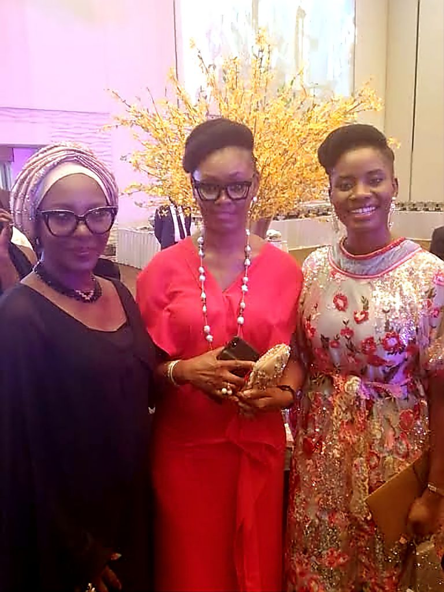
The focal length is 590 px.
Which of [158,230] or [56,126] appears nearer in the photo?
[158,230]

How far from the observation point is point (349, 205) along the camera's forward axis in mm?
1292

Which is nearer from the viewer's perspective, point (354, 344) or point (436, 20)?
point (354, 344)

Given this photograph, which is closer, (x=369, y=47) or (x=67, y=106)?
(x=67, y=106)

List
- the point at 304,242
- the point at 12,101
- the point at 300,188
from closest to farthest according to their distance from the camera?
1. the point at 300,188
2. the point at 12,101
3. the point at 304,242

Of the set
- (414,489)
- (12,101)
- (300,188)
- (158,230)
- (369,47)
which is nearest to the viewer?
(414,489)

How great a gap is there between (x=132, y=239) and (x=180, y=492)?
2.66 m

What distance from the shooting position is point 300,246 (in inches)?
179

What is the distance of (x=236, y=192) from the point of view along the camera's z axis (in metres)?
1.30

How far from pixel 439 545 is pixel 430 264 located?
0.65 meters

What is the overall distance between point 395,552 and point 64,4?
384 centimetres

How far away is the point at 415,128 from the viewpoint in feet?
18.9

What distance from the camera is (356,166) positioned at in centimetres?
129

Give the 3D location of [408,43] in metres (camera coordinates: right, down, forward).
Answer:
(1.80, -2.44, 5.68)

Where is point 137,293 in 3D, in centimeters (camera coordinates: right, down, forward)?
(-20, -1, 139)

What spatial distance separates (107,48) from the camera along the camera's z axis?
4090 millimetres

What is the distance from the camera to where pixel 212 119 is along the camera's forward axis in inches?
56.8

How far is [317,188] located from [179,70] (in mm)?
2849

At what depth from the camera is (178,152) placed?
179cm

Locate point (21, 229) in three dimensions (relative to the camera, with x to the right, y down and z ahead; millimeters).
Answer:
(-388, -129, 1141)

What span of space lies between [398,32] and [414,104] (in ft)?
2.34

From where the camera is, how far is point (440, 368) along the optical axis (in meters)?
1.26

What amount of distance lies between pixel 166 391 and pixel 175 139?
32.5 inches
